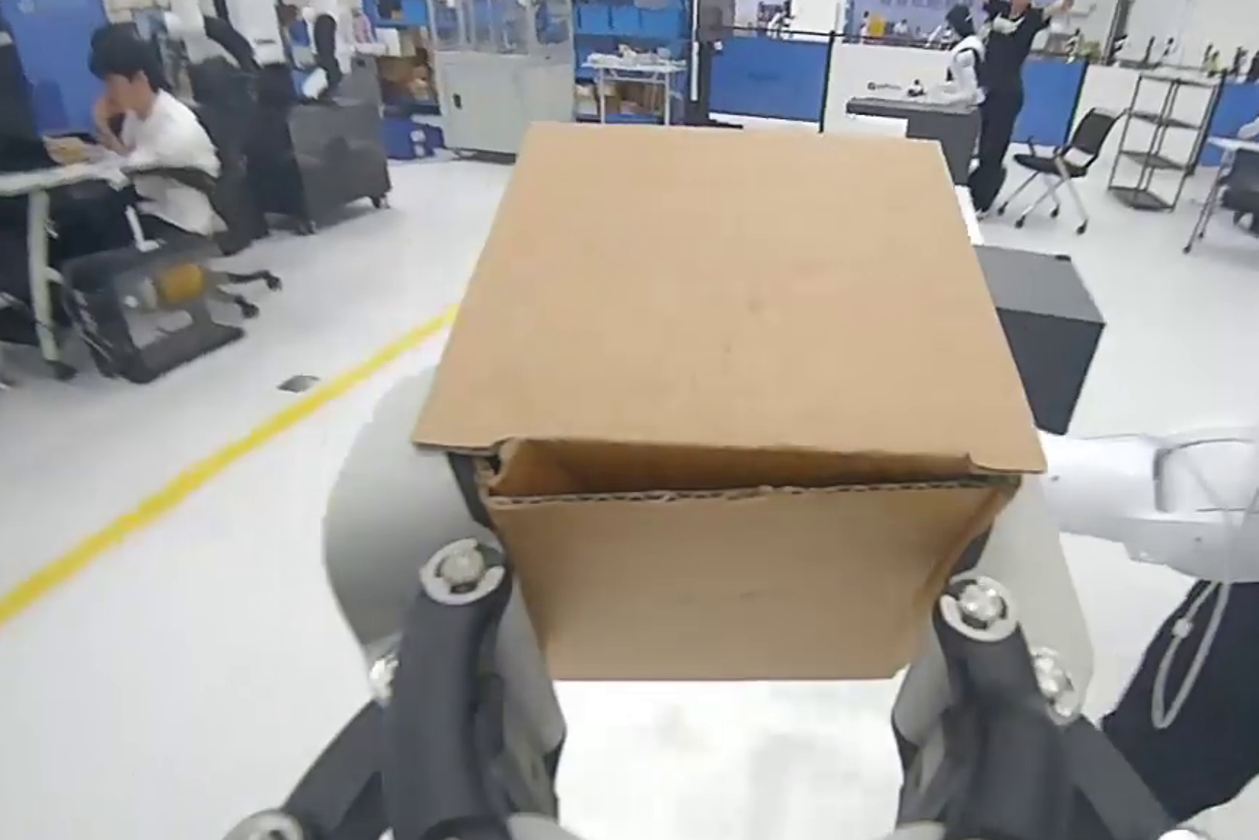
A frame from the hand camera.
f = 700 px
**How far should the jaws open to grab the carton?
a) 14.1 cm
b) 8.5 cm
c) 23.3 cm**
b

